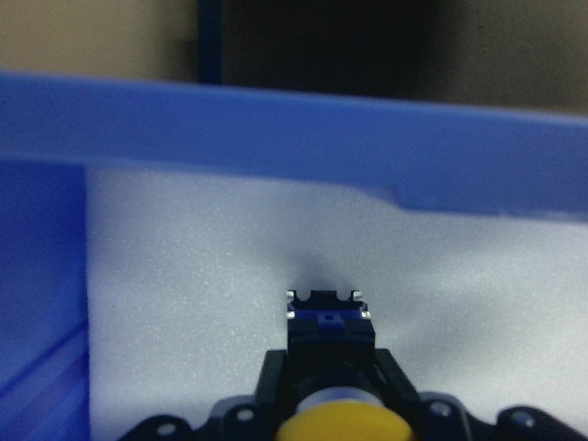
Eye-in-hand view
Prompt: The yellow button at (344, 424) and the spot at pixel (491, 19): which of them is farther from the lens?
Response: spot at pixel (491, 19)

Prompt: The spot at pixel (502, 351) and the spot at pixel (29, 172): which of them is farther from the lens?
Response: spot at pixel (502, 351)

Prompt: The spot at pixel (2, 212) and the spot at pixel (49, 265): which of them is farther from the lens?
Response: spot at pixel (49, 265)

Prompt: The spot at pixel (30, 376) and the spot at pixel (309, 412): which of them is farther from the lens?
Response: spot at pixel (30, 376)

Prompt: how far the spot at pixel (2, 212) from the spot at pixel (491, 19)
Measure in m. Digits only.
Response: 0.204

Prompt: Kindly provide the distance between the spot at pixel (30, 376) and the yellow button at (344, 424). Measure in m. Digits only.
Response: 0.108

Prompt: How far is the spot at pixel (309, 412) located from the spot at pixel (29, 172)? Measure in m. Digits only.
Response: 0.111

Prompt: Checking: how far is the spot at pixel (502, 351) from the spot at pixel (49, 265)? Measure in m. Digits only.
Response: 0.182

